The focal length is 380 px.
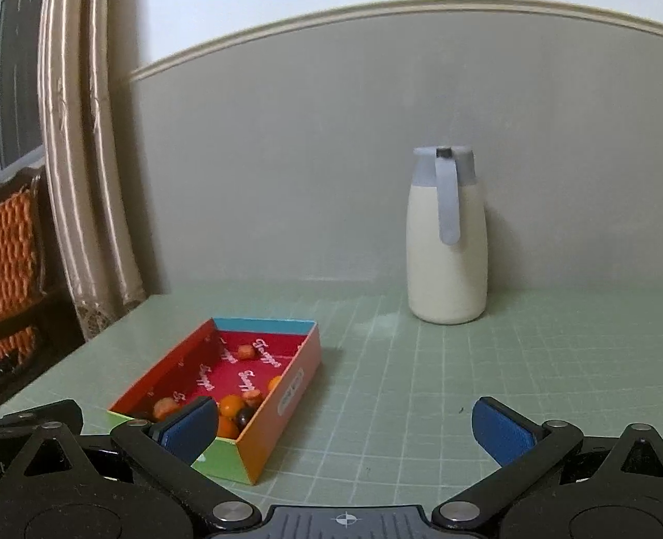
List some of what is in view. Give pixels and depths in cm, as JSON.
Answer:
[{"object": "grey lid", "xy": [424, 168], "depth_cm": 52.9}, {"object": "box", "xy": [289, 398], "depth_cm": 40.2}]

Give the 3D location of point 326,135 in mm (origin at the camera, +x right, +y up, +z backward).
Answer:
(-10, 250, -694)

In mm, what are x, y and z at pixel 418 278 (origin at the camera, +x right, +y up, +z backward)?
(131, -12, -581)

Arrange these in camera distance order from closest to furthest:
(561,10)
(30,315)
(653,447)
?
(653,447) → (561,10) → (30,315)

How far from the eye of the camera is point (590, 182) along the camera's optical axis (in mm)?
576

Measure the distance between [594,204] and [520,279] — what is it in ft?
0.671

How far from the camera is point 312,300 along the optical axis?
28.75 inches

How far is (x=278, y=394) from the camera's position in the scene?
0.370 meters

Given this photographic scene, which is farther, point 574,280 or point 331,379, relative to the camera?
point 574,280

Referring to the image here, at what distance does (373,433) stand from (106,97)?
870mm

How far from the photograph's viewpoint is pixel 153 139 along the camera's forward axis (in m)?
0.798

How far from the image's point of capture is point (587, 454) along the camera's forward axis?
0.227 feet

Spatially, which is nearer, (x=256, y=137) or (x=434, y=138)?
(x=434, y=138)

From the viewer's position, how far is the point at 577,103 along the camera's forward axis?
0.544m

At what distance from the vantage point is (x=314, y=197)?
735mm

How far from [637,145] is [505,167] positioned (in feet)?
0.915

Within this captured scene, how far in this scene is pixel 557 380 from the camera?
0.398m

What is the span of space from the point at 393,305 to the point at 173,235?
0.529 metres
